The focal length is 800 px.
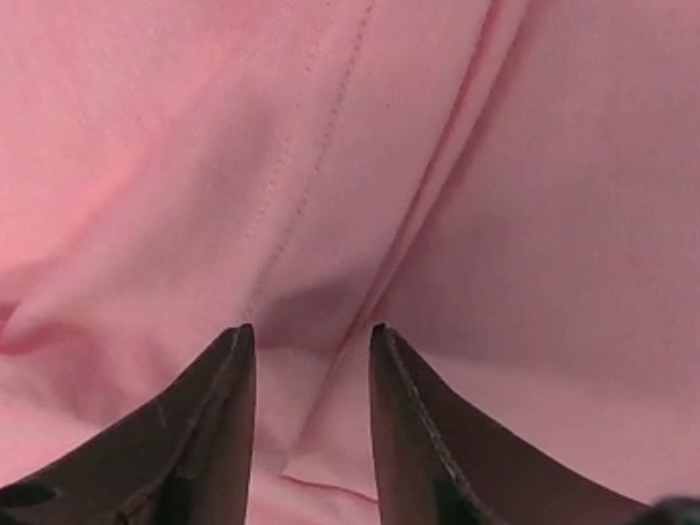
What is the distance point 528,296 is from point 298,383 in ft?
0.162

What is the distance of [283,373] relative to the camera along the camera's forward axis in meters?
0.163

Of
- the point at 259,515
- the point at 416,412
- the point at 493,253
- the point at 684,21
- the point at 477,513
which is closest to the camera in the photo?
the point at 477,513

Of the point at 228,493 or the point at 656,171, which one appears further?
the point at 656,171

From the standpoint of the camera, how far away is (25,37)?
0.478 ft

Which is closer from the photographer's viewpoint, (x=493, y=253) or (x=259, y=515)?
(x=493, y=253)

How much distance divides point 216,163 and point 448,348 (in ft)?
0.189

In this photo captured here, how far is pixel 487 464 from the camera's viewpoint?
0.085m

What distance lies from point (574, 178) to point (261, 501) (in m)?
0.102

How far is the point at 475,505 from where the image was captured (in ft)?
0.229

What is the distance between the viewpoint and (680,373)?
5.93 inches

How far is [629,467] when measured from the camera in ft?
0.531

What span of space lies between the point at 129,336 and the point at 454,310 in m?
0.066

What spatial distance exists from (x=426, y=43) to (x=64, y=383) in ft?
0.320

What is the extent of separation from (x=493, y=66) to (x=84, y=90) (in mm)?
76

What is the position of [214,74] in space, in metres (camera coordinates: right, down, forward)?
(-0.025, -0.034, 0.143)

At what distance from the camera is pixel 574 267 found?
14.6cm

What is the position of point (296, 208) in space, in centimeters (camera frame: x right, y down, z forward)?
(-1.0, -1.0, 14.7)

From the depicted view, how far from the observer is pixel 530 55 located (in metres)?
0.132

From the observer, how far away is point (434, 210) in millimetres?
147

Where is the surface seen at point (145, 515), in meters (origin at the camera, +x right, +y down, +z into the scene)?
(-0.017, 0.021, 0.067)

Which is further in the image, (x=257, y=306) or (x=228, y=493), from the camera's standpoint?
(x=257, y=306)

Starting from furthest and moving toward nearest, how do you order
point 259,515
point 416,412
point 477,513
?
point 259,515 > point 416,412 > point 477,513
